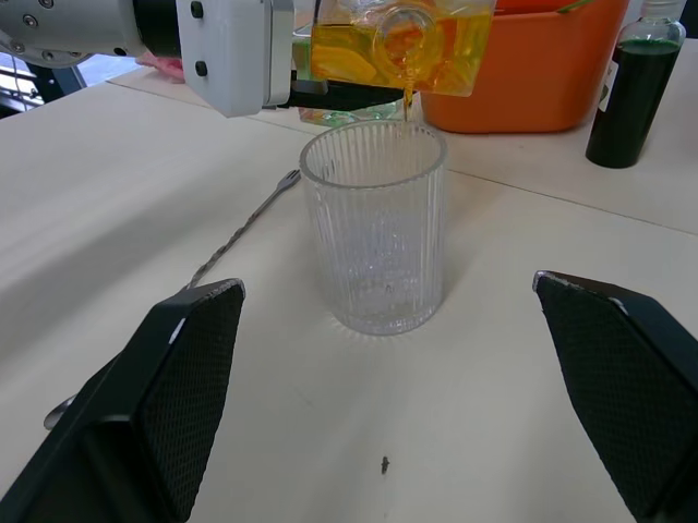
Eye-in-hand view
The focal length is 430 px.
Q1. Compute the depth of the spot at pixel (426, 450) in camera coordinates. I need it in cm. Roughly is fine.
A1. About 18 centimetres.

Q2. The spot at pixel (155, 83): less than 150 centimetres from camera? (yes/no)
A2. Yes.

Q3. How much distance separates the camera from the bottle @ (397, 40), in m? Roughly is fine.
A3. About 0.20 metres.

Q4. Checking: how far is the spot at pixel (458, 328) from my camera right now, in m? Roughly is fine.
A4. About 0.23 metres.

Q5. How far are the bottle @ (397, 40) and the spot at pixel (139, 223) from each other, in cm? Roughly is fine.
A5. About 25 centimetres.

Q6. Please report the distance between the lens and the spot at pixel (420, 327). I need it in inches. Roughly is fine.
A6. About 9 inches.

